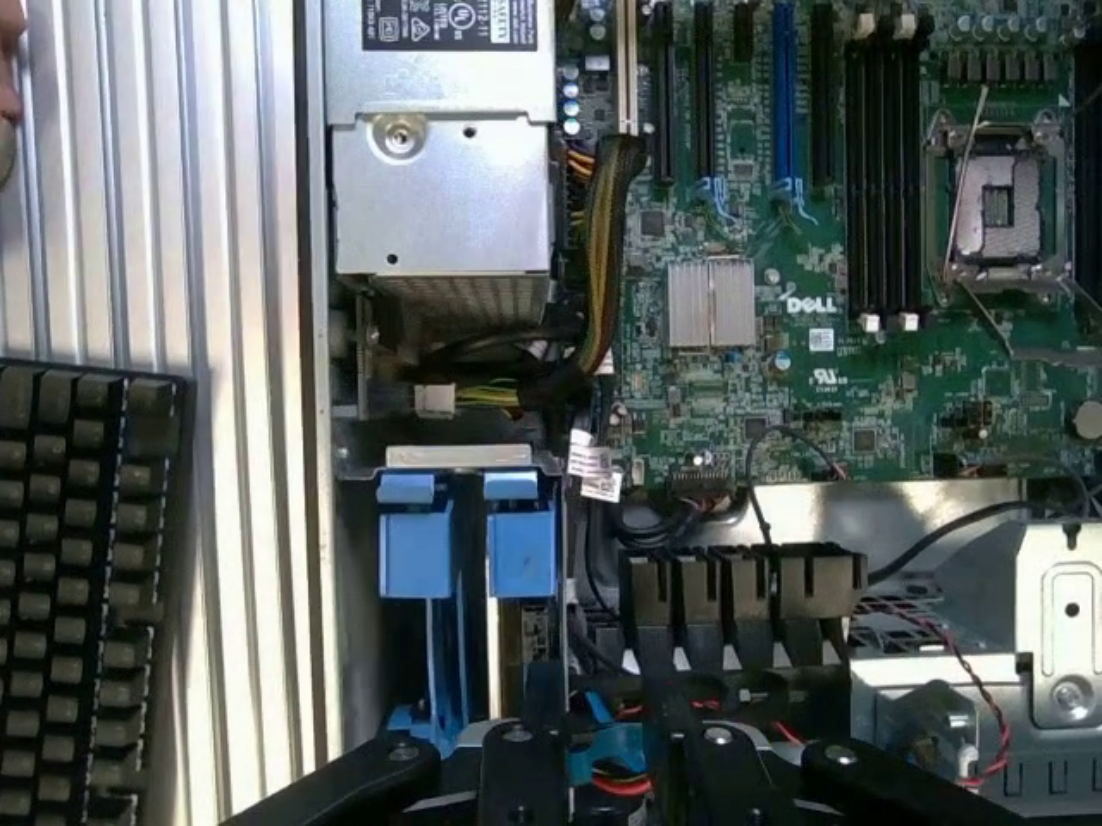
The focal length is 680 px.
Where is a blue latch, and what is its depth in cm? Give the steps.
Pixel: (522, 534)
Edge pixels: (519, 473), (526, 598)
Size in the image = √((526 − 519)² + (598 − 473)²) = 125 px
Real size ≈ 3.9 cm
Distance from the camera = focal length × real size ÷ size in the image = 680 × 3.9 ÷ 125 = 21.2 cm
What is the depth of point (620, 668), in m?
0.26
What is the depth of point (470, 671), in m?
0.25
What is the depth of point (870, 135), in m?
0.34
